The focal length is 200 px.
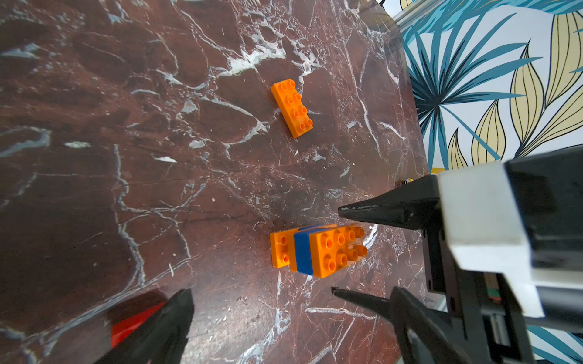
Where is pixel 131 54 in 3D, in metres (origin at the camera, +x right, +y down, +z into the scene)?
(-0.125, -0.093, 0.159)

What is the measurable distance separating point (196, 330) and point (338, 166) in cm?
24.5

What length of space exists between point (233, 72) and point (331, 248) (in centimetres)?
19.2

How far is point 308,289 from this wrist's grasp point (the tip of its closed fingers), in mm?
153

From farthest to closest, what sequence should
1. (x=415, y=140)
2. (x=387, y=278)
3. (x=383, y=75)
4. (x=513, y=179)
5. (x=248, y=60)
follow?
1. (x=415, y=140)
2. (x=383, y=75)
3. (x=387, y=278)
4. (x=248, y=60)
5. (x=513, y=179)

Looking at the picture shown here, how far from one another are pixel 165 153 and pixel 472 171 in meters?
0.190

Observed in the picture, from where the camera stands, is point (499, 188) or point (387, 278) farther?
point (387, 278)

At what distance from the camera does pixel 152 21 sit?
0.173 meters

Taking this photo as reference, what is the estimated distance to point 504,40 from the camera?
479mm

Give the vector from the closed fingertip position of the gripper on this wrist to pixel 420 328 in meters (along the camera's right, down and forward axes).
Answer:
(0.047, -0.001, -0.022)

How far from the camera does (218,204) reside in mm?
184

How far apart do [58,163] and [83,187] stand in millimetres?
18

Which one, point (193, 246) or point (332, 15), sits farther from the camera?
point (332, 15)

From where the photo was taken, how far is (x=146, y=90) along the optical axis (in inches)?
6.38

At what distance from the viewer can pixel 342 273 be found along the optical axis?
273mm

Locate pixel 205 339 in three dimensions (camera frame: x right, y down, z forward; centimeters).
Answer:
(-6.7, 11.6, 15.9)

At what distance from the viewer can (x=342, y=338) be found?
0.254 meters

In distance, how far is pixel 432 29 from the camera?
1.920 feet

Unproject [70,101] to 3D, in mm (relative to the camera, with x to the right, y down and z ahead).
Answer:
(-144, -49, 133)

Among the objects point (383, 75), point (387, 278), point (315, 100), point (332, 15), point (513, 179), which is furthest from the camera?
point (383, 75)

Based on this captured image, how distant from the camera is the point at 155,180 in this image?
156 mm

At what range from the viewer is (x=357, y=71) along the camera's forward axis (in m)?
0.399

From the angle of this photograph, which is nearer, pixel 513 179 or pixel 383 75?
pixel 513 179

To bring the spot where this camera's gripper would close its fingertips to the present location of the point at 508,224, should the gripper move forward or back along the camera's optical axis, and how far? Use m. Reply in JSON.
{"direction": "back", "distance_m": 0.031}

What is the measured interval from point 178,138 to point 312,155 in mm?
161

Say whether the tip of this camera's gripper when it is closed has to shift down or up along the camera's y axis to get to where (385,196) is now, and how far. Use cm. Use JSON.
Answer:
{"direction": "up", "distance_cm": 3.9}

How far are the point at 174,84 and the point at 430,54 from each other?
2.324ft
